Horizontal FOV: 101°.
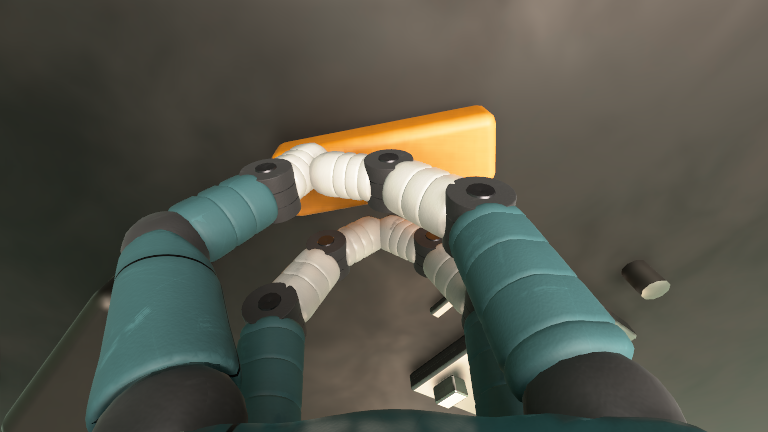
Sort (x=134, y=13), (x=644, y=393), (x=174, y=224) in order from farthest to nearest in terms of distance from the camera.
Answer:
1. (x=134, y=13)
2. (x=174, y=224)
3. (x=644, y=393)

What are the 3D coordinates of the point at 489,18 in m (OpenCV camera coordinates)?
(0.041, -0.076, 0.122)

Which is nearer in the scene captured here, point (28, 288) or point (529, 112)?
point (529, 112)

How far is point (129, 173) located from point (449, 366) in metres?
0.224

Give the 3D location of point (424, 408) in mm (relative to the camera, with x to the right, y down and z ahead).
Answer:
(37, 174, 285)

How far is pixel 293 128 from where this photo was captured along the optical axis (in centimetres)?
14.2

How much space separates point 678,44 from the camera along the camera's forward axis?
13.0 cm

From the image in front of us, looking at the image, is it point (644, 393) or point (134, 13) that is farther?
point (134, 13)

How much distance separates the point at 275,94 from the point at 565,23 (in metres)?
0.120

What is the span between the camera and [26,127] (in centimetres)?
13.7

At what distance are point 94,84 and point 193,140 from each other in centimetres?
4.0

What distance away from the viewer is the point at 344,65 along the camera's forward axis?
129 mm

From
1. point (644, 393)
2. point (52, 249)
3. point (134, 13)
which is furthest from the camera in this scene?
point (52, 249)

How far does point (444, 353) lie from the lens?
0.233 meters

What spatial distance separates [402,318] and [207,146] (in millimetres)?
156

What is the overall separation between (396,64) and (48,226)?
195mm

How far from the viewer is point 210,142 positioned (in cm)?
14.4

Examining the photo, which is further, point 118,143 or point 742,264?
point 742,264

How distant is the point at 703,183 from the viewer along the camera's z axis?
0.550 ft

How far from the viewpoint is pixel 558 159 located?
0.513ft

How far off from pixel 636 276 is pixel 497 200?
0.568ft

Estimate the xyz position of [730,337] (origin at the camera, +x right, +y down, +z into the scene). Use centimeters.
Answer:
(27.0, 9.5, 24.6)

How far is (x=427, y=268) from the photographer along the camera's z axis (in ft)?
0.397
